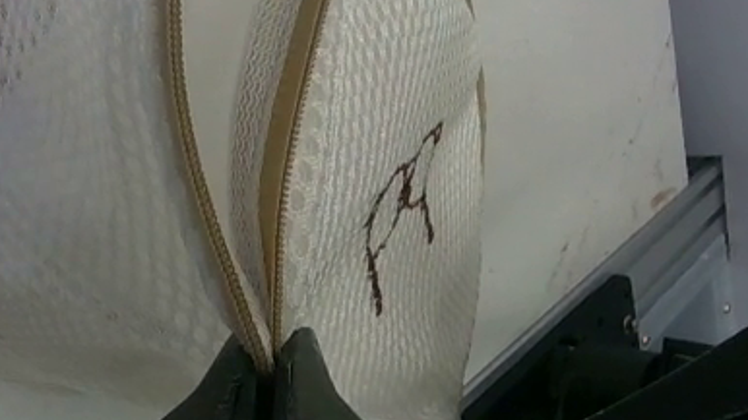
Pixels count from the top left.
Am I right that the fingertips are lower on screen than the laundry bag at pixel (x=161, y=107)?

Yes.

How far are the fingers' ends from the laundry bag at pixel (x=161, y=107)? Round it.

0.05 metres, roughly.

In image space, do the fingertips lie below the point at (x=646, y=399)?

No.

